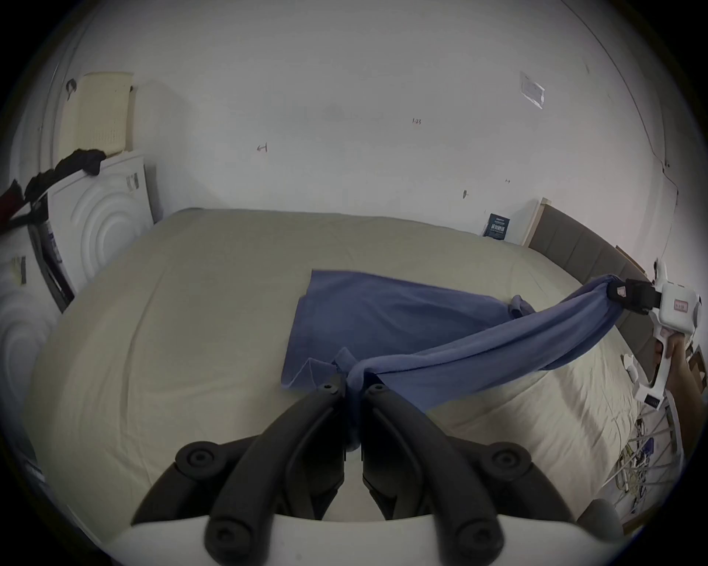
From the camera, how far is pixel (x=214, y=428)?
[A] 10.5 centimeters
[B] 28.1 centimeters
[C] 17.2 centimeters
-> [C] 17.2 centimeters
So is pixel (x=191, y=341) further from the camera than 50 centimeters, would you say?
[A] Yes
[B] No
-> [B] No
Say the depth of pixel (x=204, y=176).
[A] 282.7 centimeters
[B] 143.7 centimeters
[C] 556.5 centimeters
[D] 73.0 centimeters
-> [D] 73.0 centimeters
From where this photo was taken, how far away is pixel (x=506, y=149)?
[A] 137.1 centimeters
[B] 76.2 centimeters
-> [B] 76.2 centimeters
